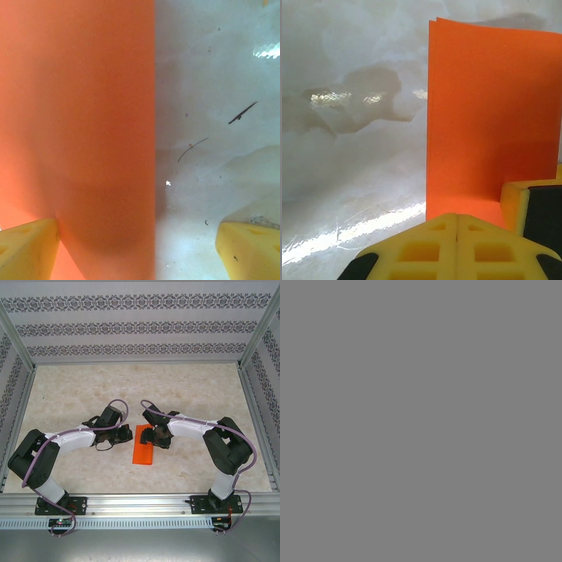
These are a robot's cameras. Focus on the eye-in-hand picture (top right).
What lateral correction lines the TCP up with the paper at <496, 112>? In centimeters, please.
right by 2.3
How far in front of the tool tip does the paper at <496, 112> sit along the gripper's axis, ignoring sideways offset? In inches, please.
3.0
